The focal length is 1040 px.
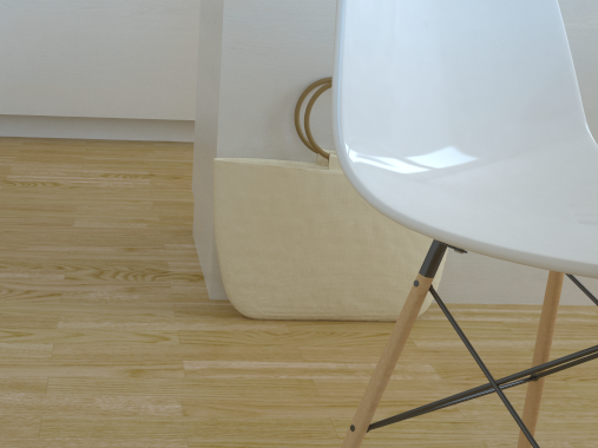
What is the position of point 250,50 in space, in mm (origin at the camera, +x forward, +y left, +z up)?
(2128, 98, 357)

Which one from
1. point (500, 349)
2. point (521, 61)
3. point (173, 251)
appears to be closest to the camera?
point (521, 61)

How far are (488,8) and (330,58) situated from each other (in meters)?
0.88

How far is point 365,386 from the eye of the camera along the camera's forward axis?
1868 mm

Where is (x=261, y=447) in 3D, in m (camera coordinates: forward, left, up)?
(1.61, 0.06, -0.33)

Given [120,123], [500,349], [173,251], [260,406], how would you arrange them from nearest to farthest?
1. [260,406]
2. [500,349]
3. [173,251]
4. [120,123]

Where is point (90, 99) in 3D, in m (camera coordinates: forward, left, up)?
(3.87, 0.79, 0.46)

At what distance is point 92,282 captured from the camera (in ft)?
7.56

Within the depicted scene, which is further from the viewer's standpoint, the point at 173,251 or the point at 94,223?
the point at 94,223

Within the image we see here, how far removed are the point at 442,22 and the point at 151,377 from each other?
0.87 metres

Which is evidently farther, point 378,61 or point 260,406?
point 260,406

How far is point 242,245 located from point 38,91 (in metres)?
2.01

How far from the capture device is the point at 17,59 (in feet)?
12.4

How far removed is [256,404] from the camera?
1756 mm

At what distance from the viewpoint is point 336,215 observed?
2.09 metres

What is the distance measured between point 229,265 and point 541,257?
48.0 inches

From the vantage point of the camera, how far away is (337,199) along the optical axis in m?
2.08

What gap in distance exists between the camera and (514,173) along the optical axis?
1289mm

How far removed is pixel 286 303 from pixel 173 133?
2.03 meters

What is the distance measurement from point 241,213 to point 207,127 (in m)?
0.39

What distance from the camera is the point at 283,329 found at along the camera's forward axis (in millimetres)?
2107

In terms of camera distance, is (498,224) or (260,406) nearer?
(498,224)

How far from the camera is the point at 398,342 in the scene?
118cm
